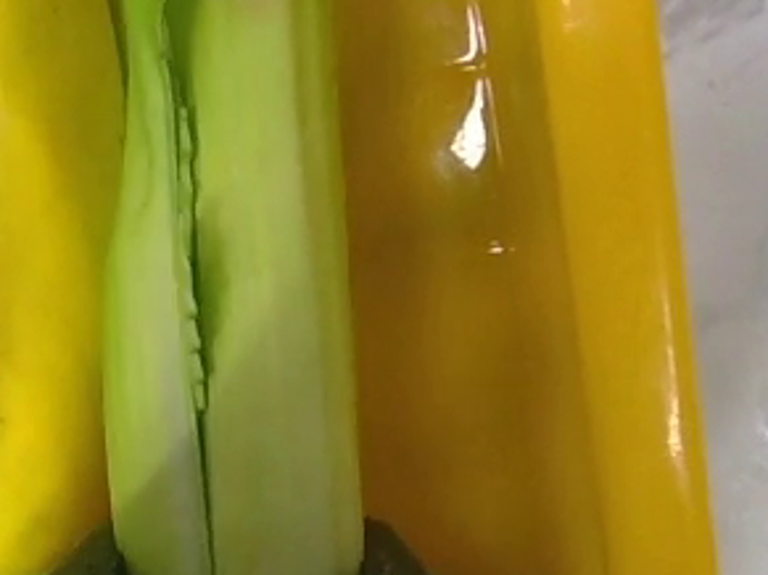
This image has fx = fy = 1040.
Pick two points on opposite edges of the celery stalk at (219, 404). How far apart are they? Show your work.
True size: about 2.9 cm
Edges: (108, 411), (355, 396)
Size in pixels = sqrt((355 - 108)^2 + (411 - 396)^2) = 247 px
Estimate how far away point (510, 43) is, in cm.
15.8
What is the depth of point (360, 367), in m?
0.178
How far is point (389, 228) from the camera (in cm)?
17.0
